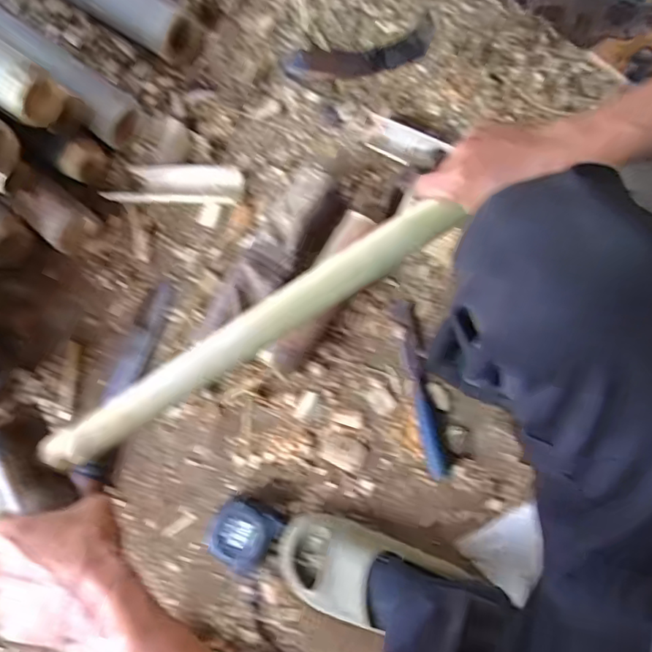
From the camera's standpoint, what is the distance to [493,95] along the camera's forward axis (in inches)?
30.55

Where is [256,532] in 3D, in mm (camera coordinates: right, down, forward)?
(-83, 250, 709)

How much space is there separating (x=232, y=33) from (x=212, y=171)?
0.225m

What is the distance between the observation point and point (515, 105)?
77.4 cm

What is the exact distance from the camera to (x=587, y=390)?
10.77 inches

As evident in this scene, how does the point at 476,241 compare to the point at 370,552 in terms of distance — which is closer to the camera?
the point at 476,241

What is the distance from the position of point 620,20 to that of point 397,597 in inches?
30.35

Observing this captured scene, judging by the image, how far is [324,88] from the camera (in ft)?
2.651

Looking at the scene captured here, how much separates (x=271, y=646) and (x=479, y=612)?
279mm

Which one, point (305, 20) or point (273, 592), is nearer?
point (273, 592)

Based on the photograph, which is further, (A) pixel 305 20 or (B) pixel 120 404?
(A) pixel 305 20

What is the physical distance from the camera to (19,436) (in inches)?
18.68

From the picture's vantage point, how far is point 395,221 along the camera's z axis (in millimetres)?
484

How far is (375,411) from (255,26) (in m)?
0.588

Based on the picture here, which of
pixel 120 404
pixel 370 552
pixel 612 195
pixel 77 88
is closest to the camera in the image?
pixel 612 195

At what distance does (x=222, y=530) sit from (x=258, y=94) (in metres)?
0.595

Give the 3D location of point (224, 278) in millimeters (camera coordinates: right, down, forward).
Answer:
(-137, -64, 780)

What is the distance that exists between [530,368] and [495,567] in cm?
50.4

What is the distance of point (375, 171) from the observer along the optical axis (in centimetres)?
78.3

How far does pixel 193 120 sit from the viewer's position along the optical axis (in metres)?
0.825

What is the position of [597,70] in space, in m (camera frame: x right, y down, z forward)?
(0.363, -0.342, 0.752)

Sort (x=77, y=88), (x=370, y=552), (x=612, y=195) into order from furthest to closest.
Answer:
1. (x=77, y=88)
2. (x=370, y=552)
3. (x=612, y=195)

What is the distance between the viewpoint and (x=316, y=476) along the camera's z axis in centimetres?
74.3
